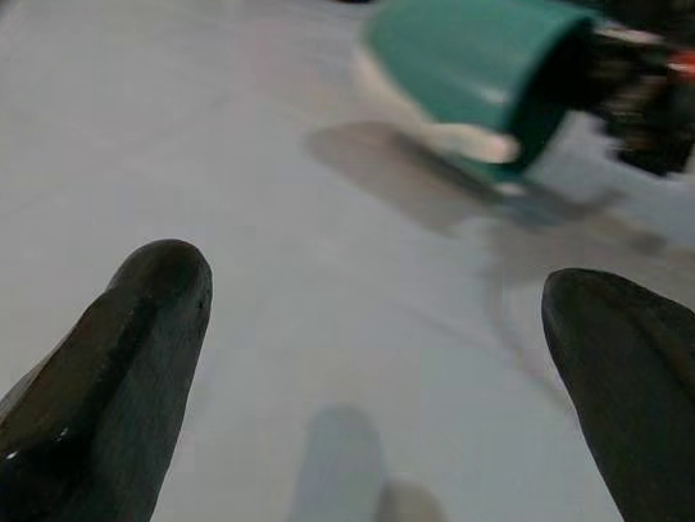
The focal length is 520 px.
Does the camera see pixel (562,236) from a shorter distance than pixel (687,423)? no
depth of the cup near (475,66) approximately 21.6 cm
What's the depth to pixel (368,311)? approximately 18.8 cm
